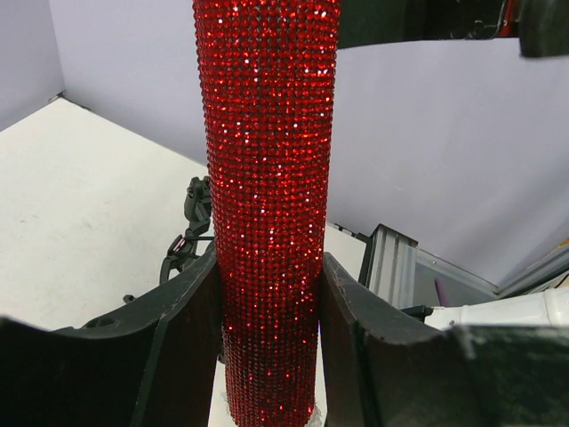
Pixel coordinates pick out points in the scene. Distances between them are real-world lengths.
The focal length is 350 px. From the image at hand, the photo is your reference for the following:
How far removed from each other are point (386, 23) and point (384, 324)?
0.143 metres

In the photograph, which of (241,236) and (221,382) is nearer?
(241,236)

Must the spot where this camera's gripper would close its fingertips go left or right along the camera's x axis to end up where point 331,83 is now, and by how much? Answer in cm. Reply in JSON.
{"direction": "right", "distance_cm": 1.9}

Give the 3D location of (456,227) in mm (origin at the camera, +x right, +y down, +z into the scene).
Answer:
(347, 19, 694)

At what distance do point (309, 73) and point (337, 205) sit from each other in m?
0.660

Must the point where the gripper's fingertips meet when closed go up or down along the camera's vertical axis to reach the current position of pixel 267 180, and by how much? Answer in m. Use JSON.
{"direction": "up", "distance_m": 0.028}

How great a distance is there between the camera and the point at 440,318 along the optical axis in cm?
42.5

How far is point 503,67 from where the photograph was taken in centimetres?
48.9

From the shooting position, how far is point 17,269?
1.589ft

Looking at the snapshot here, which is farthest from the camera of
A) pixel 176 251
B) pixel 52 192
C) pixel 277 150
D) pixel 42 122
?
pixel 42 122

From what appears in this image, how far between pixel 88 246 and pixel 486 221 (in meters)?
0.703

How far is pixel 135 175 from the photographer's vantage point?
648 millimetres

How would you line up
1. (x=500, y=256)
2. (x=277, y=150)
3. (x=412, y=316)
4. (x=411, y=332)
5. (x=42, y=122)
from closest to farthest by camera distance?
1. (x=411, y=332)
2. (x=277, y=150)
3. (x=412, y=316)
4. (x=42, y=122)
5. (x=500, y=256)

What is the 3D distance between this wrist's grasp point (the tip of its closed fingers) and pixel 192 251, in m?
0.097

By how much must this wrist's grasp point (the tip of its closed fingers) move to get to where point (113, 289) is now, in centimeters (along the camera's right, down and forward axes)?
(-24.2, 8.8, 35.7)

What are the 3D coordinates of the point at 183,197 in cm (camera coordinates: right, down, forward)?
(-18.4, -3.8, 64.9)

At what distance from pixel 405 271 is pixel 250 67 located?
2.217 ft

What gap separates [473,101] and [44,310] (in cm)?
68.6

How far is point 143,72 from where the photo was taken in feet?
2.159

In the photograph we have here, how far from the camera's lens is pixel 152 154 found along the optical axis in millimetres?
694

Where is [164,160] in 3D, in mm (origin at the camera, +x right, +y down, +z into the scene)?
(-234, -113, 693)

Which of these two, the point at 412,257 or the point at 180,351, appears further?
the point at 412,257

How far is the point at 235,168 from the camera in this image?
0.329ft

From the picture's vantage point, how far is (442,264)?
74.4 cm

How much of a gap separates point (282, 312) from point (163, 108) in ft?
2.222

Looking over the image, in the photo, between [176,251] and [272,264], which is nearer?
[272,264]

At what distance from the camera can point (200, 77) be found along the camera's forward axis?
99 millimetres
